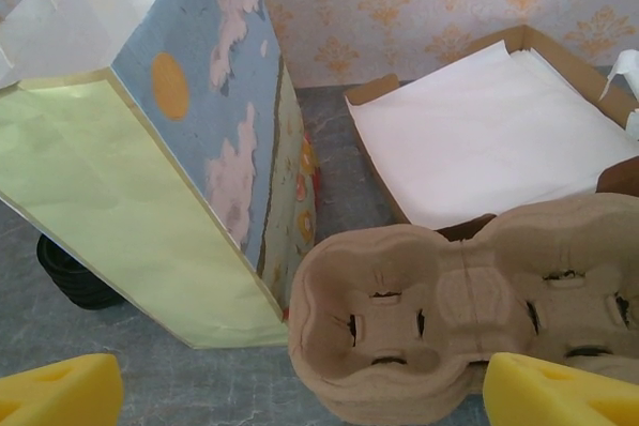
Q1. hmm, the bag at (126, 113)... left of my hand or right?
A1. Left.

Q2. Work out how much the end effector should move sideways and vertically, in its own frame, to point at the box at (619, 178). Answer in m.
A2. Right by 0.237 metres, then down by 0.038 metres.

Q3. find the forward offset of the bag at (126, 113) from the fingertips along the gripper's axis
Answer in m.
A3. ~0.102 metres.

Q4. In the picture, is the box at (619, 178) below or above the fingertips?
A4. Above.

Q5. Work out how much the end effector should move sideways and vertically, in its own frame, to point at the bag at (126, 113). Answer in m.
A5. Left by 0.071 metres, then up by 0.035 metres.

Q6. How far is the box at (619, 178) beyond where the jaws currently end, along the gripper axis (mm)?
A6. ~221 millimetres.

